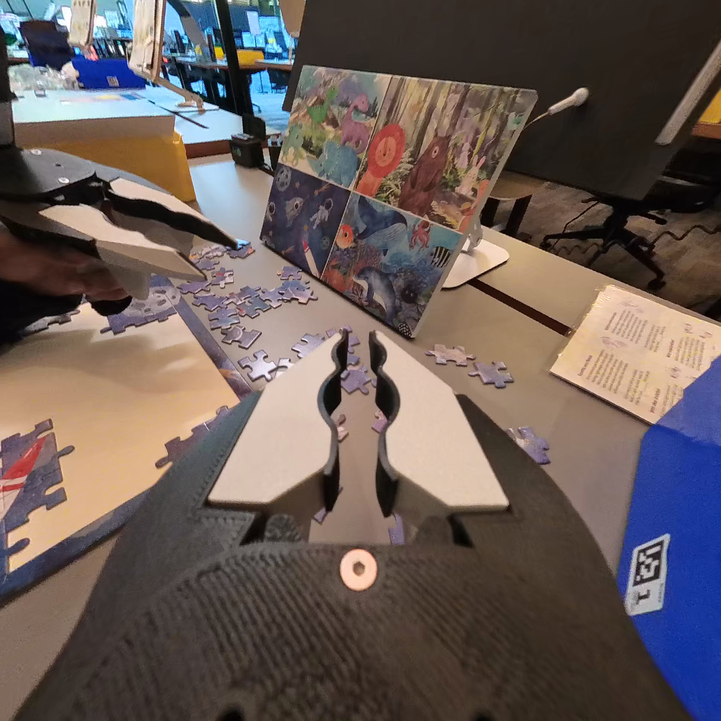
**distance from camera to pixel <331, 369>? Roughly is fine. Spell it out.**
eleven centimetres

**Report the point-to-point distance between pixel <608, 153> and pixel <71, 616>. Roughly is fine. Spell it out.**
forty-six centimetres

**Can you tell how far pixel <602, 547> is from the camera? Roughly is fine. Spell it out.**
nineteen centimetres

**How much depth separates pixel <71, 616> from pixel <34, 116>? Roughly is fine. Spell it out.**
twenty-four centimetres

